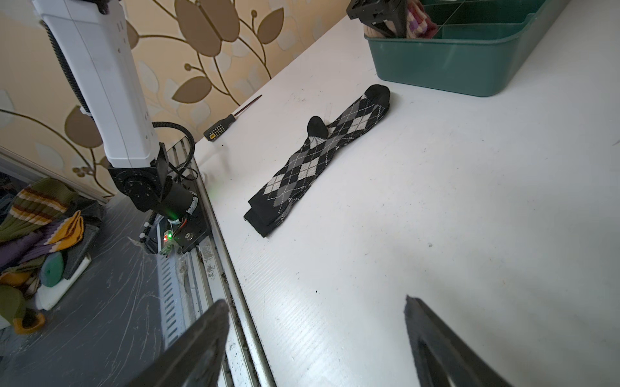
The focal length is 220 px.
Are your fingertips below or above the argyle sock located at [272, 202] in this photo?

The fingertips appear below the argyle sock located at [272, 202] in the photo.

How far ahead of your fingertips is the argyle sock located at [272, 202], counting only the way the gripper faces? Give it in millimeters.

Along where the gripper points, the separation between its tips and the argyle sock located at [272, 202] is 255mm.

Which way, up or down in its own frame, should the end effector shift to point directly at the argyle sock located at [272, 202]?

To aim directly at the argyle sock located at [272, 202], the end effector must shift, in its own frame, down.

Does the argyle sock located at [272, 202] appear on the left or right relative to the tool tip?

From the hand's current position, the argyle sock located at [272, 202] is to the left.

